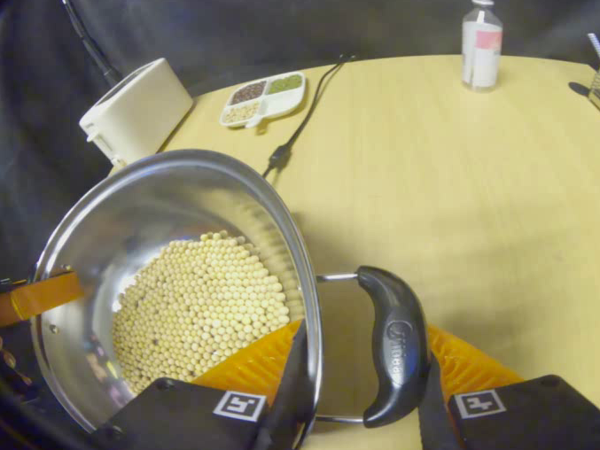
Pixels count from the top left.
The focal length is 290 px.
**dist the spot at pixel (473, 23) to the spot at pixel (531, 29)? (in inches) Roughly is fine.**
Approximately 10 inches.

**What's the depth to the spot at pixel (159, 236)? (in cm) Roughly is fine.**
Somewhere near 24 centimeters.

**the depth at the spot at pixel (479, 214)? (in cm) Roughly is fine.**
About 26 centimeters.

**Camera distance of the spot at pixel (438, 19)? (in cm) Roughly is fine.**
I'd say 36 centimeters.

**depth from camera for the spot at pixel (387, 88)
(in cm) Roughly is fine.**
I'd say 42 centimeters.

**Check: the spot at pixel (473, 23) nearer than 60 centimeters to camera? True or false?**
true

